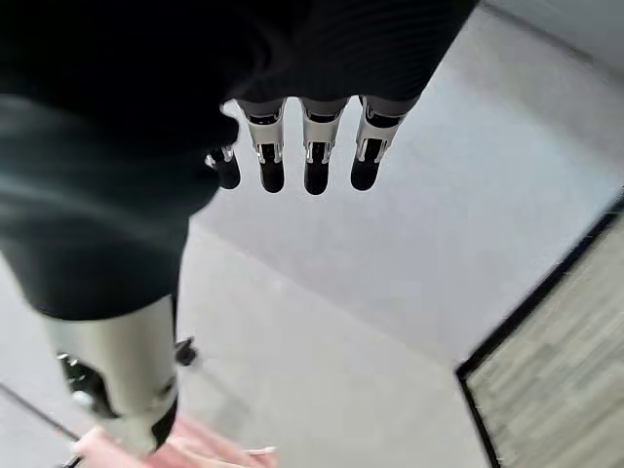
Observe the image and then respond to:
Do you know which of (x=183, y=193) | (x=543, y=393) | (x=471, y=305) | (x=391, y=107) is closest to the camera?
(x=183, y=193)

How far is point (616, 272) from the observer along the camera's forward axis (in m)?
0.885

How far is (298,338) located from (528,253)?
84.7cm

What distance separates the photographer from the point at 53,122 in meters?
0.040

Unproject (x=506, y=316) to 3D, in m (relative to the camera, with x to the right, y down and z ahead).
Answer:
(0.801, 0.255, 1.166)

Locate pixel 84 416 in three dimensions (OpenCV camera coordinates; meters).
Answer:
(-0.398, 0.317, 0.583)

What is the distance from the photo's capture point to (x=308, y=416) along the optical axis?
80.4 cm

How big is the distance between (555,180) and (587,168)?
0.287 ft

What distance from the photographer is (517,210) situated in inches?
40.12

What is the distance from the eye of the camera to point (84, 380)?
4.27 inches

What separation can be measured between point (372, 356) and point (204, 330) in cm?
63.1

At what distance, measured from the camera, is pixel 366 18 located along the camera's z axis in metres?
0.070

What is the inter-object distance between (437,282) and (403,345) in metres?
0.326

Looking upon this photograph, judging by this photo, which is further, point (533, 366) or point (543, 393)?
point (533, 366)

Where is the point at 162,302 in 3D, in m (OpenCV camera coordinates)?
(-0.040, 0.016, 0.092)

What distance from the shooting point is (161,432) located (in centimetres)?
14.0

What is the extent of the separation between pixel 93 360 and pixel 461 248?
1219 millimetres

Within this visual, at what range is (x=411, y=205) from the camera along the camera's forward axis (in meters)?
1.100

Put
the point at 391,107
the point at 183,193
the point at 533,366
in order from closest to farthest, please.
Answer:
the point at 183,193 < the point at 391,107 < the point at 533,366

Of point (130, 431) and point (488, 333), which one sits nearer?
point (130, 431)

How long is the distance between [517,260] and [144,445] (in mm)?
1267

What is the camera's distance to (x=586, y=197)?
3.128 ft

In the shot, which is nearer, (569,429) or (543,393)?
(569,429)
